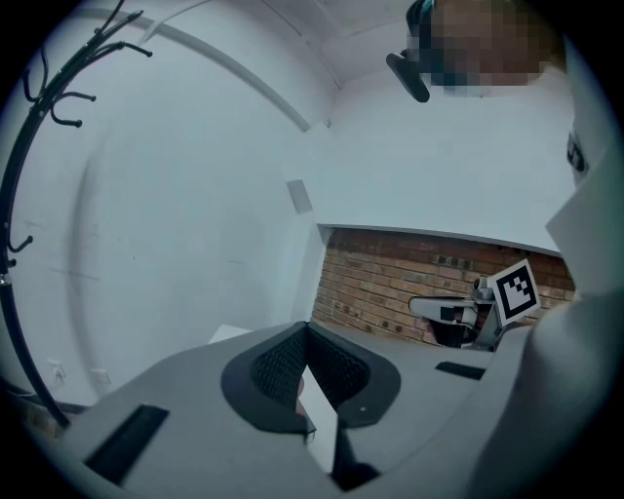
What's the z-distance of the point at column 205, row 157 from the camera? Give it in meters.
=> That's 0.553 meters.
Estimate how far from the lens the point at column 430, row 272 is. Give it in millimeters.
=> Around 644 millimeters.
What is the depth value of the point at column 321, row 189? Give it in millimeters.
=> I'd say 1002 millimeters.
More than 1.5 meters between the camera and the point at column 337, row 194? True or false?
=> false
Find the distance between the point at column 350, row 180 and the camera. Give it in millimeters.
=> Roughly 875 millimeters from the viewpoint.
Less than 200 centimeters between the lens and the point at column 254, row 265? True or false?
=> true
